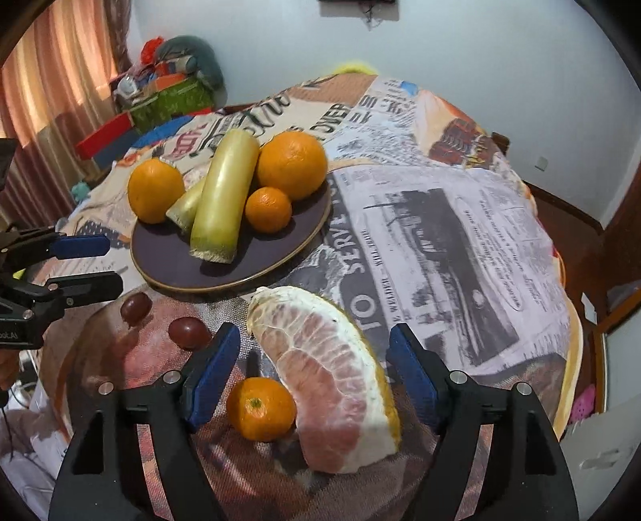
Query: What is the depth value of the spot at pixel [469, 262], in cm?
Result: 18.5cm
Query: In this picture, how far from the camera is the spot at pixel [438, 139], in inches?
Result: 13.0in
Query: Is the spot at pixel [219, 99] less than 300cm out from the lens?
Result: yes
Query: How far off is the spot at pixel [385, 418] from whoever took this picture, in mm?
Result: 98mm
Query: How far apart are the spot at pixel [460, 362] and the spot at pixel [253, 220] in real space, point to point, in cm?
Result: 18.1cm
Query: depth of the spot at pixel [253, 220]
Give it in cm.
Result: 18.3cm
